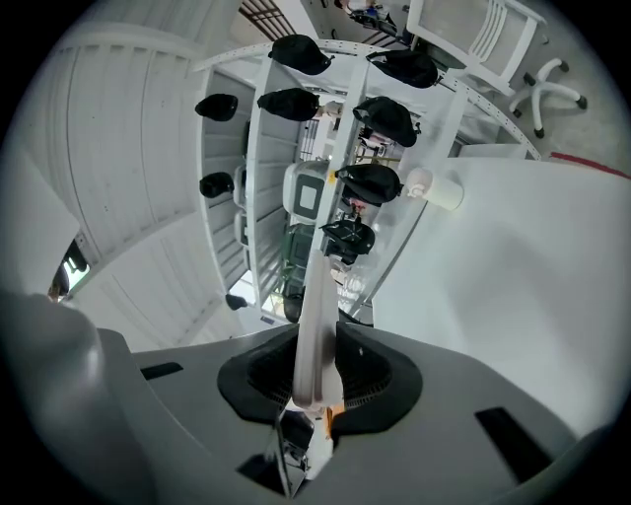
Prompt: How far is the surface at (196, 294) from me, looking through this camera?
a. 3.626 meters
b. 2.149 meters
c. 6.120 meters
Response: b

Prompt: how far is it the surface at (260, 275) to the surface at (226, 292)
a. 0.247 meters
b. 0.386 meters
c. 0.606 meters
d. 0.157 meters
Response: c

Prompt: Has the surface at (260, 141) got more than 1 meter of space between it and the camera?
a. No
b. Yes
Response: a

